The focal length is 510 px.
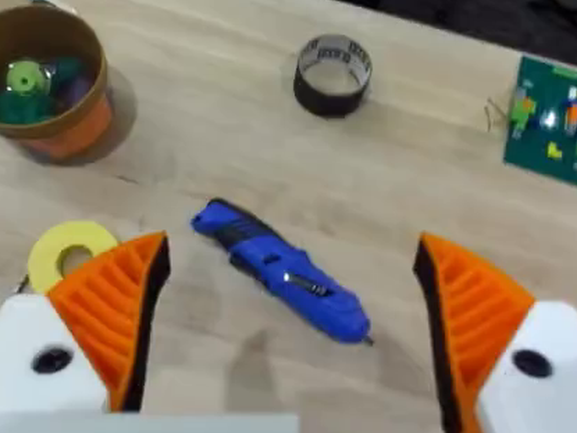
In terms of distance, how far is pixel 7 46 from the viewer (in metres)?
0.52

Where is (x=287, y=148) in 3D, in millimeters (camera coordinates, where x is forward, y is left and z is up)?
(585, 2, 78)

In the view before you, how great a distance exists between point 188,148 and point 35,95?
0.534ft

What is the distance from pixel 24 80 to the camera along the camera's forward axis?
0.52 meters

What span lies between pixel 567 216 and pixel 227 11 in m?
0.48

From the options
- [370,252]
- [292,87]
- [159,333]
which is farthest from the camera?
[292,87]

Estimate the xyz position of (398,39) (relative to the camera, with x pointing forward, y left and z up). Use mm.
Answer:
(651, -140, 225)

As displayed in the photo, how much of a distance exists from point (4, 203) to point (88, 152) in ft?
0.33

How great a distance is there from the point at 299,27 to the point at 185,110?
0.606 ft

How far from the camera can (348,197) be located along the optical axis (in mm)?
574

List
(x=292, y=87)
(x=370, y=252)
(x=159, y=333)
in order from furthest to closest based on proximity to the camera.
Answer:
(x=292, y=87)
(x=370, y=252)
(x=159, y=333)

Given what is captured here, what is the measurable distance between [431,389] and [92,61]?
19.22 inches

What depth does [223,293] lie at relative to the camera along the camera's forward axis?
52.3 cm

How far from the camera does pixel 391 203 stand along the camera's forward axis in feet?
1.89

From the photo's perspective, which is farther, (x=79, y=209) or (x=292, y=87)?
(x=292, y=87)

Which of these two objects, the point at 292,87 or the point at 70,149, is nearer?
the point at 70,149

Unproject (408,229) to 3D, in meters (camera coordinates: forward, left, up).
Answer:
(0.570, -0.133, -0.014)

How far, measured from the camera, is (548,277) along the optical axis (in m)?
0.57

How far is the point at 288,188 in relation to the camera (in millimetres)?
569

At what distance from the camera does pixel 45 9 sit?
1.636 ft

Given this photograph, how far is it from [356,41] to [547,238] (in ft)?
1.08

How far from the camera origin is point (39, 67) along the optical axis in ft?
1.72

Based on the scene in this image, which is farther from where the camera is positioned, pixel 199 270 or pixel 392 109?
pixel 392 109
